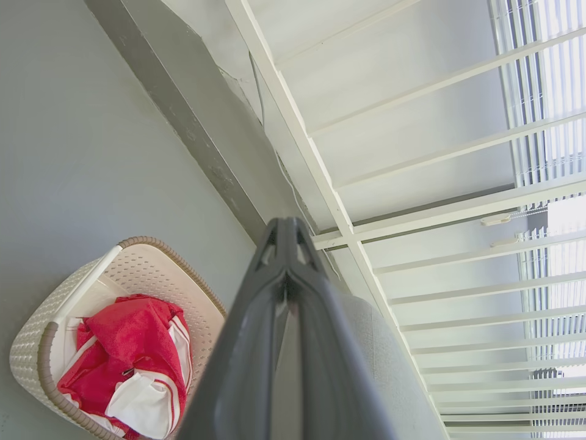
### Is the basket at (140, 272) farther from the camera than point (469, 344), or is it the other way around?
Point (469, 344).

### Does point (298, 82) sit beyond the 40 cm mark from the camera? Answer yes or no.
yes

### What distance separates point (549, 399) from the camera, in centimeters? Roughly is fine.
Looks like 137 cm.

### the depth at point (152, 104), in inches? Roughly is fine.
Looks like 27 in.

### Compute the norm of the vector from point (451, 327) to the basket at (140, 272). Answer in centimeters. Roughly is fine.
Somewhere around 128 cm.

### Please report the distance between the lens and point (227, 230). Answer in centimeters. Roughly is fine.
It's about 83 cm away.

